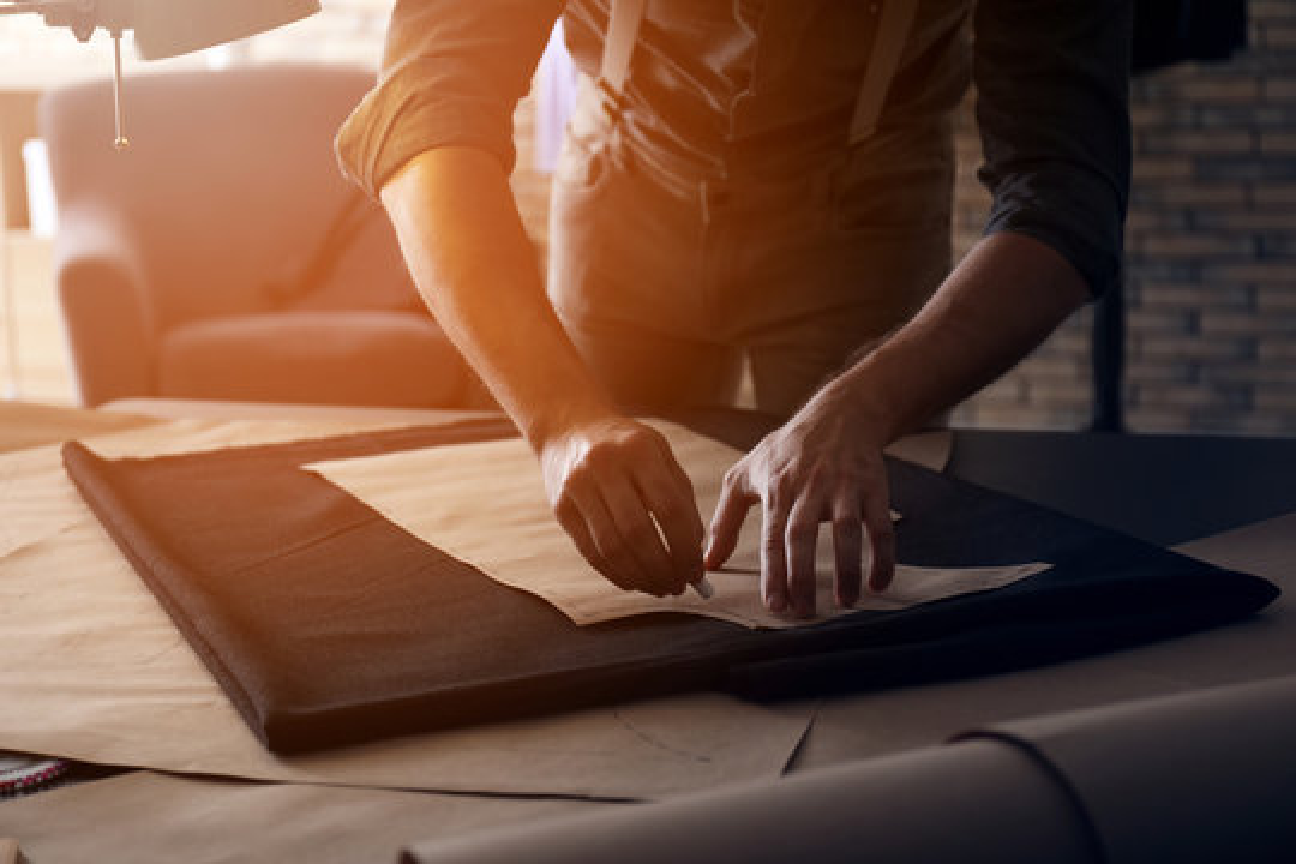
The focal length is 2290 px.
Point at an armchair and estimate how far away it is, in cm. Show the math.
Pixel: (234, 248)
Edges: (42, 109), (464, 402)
Apparent size = √((464 − 42)² + (402 − 109)²) = 514 px
Actual size ≈ 88.0 cm
Distance = focal length × actual size ÷ apparent size = 2290 × 88.0 ÷ 514 = 392.1 cm
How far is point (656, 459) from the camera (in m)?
1.32
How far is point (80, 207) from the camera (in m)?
3.87
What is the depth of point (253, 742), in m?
1.13
